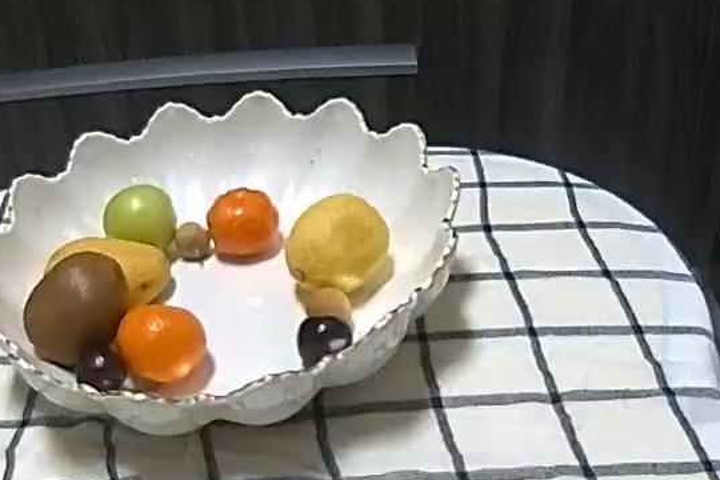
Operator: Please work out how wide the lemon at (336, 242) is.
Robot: roughly 58 millimeters
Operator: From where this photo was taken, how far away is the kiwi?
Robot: roughly 405 millimeters
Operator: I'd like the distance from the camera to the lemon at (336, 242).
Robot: roughly 456 millimeters
